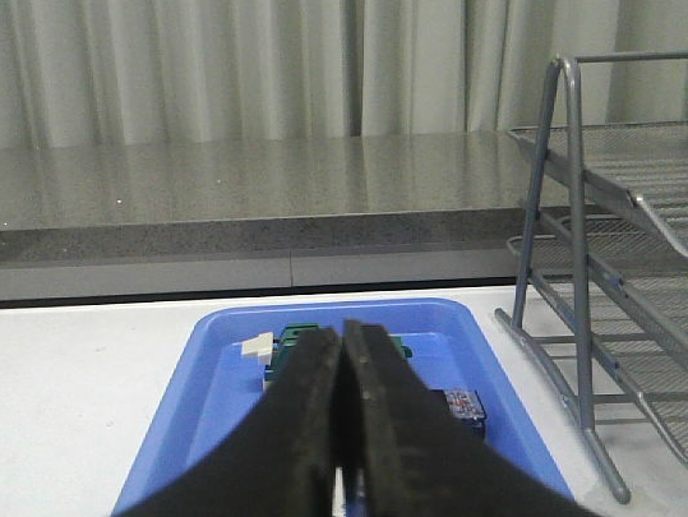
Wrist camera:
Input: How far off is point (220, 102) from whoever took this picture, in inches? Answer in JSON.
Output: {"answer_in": 49.2}
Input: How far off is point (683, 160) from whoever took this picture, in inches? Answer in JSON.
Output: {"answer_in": 24.3}
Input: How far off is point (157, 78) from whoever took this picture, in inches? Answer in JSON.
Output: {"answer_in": 49.1}
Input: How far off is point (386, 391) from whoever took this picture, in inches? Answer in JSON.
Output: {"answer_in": 3.6}
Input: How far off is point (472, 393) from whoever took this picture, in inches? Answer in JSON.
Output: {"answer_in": 18.3}
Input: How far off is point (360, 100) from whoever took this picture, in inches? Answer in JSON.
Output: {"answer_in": 50.1}
